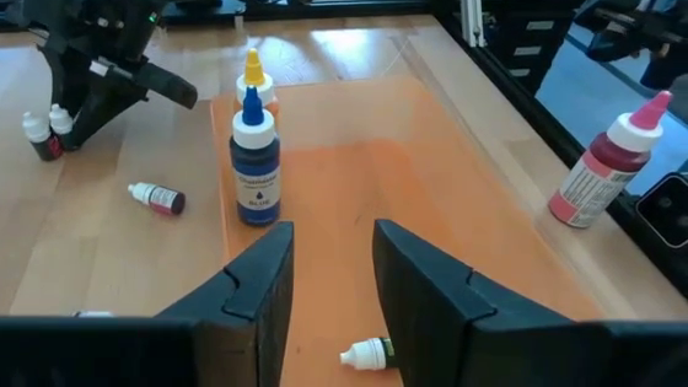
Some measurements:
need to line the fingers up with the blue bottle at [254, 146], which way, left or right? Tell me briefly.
Looks like left.
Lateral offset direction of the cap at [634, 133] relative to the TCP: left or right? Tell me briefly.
Right, as far as I can tell.
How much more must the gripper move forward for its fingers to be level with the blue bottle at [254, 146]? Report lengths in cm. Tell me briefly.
Approximately 15.4 cm.
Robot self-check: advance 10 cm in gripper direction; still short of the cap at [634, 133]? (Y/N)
Y.
